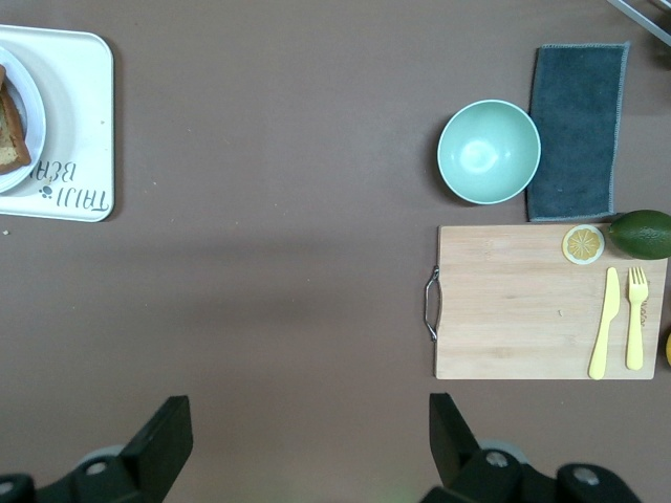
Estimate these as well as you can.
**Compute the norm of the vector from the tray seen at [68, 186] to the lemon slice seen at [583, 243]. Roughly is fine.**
The Euclidean distance from the tray seen at [68, 186] to the lemon slice seen at [583, 243] measures 76 centimeters.

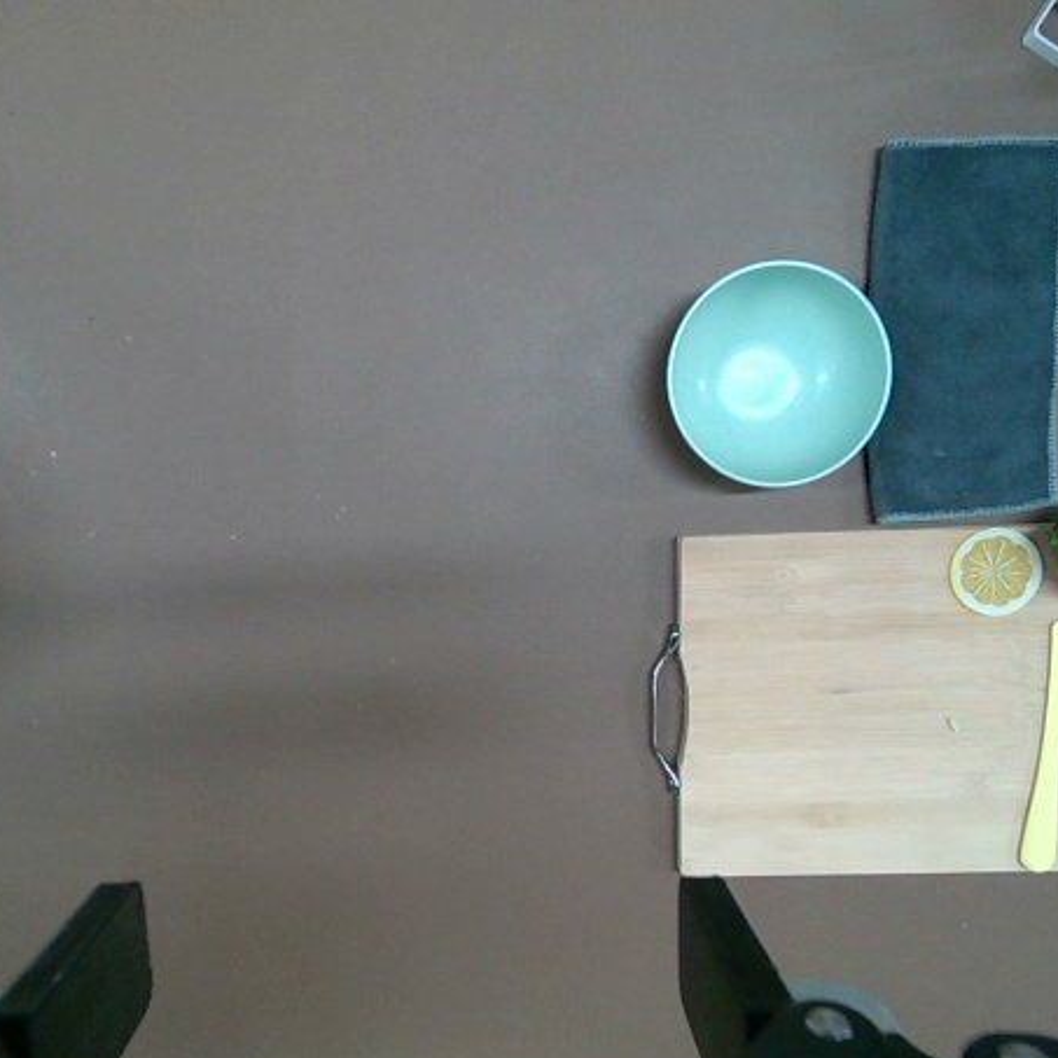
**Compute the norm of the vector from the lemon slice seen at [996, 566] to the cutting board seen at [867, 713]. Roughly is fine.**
The Euclidean distance from the lemon slice seen at [996, 566] to the cutting board seen at [867, 713] measures 13 centimeters.

